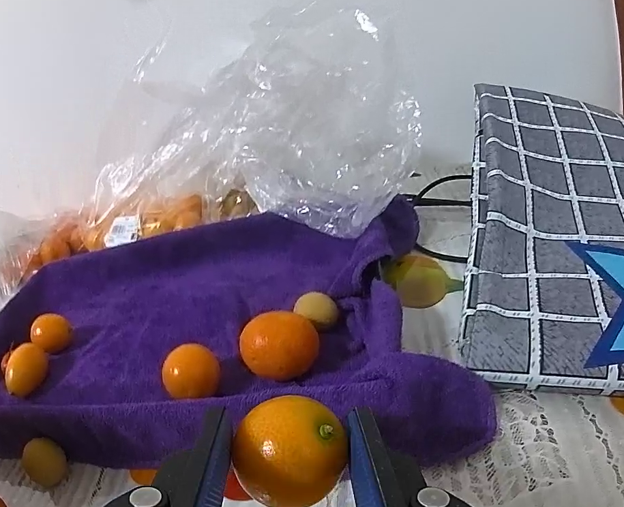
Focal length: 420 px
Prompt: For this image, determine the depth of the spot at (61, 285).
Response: 36.3 centimeters

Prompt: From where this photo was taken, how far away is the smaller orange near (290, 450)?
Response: 9.9 centimeters

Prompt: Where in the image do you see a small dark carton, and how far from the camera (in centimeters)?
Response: This photo doesn't show any small dark carton.

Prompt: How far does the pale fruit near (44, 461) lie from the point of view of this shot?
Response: 16.8 centimeters

